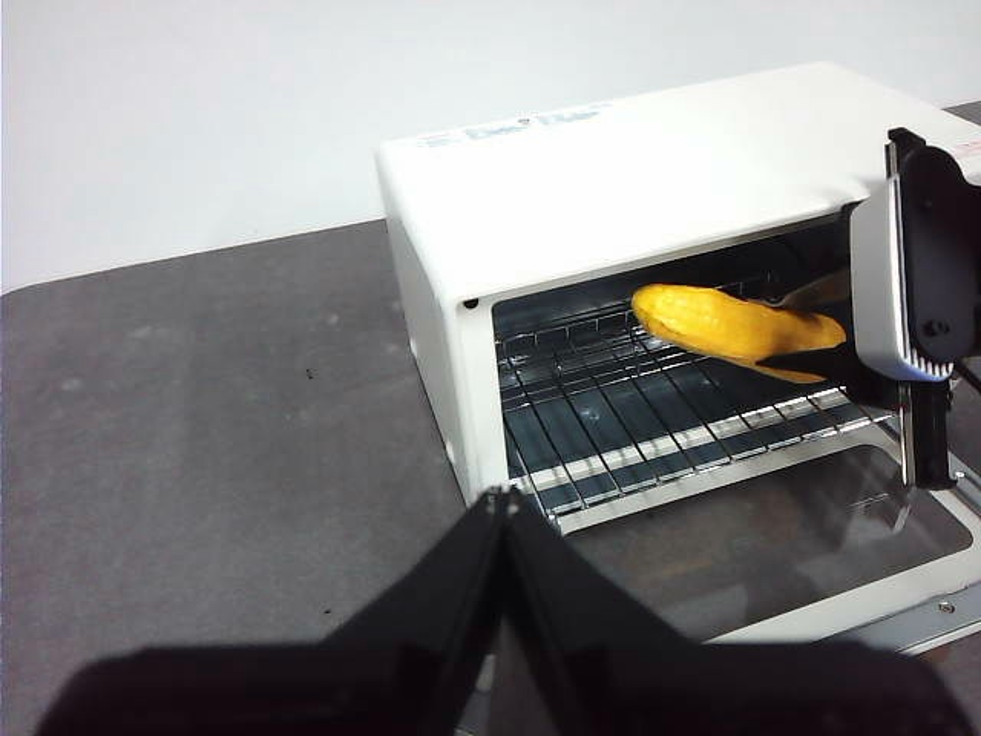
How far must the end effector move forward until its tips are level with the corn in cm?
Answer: 23
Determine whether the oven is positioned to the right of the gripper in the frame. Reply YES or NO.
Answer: YES.
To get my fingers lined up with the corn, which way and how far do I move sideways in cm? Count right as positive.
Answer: 10
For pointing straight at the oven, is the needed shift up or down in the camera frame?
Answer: up
